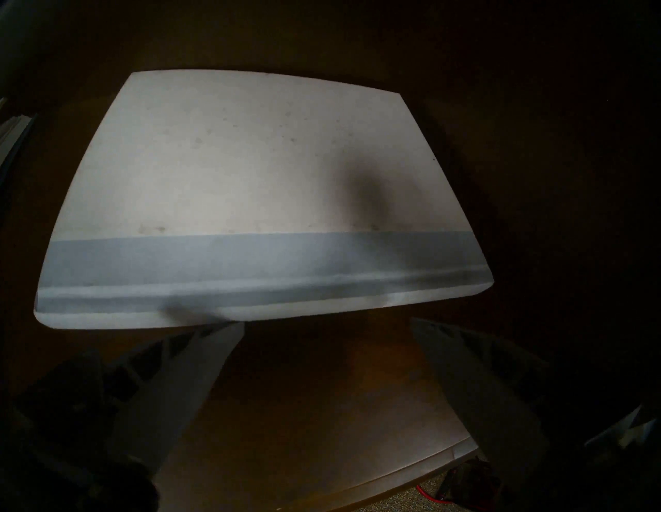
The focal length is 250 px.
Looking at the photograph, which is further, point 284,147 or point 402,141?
point 402,141

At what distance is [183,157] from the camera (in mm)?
125

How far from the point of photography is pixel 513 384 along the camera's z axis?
5.8 cm

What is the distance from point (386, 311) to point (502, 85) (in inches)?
6.38

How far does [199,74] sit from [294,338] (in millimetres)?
202

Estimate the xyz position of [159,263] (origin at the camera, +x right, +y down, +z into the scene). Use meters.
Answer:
(-0.070, 0.004, 0.099)

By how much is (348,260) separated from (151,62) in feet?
0.706

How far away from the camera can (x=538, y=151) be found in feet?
0.404

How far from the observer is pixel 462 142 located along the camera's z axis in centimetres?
17.7

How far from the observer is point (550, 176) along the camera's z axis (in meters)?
0.118

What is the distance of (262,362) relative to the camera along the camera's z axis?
114 mm

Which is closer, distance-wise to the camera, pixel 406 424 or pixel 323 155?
pixel 406 424

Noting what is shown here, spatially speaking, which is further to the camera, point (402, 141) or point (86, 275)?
point (402, 141)

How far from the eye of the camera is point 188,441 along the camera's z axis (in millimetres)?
91

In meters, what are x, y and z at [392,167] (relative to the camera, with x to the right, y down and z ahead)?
(0.044, -0.057, 0.163)

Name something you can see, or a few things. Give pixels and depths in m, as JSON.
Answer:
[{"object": "striped white book", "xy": [265, 186], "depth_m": 0.130}]

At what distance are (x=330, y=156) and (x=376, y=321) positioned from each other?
102 mm

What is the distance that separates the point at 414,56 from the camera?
0.192 meters
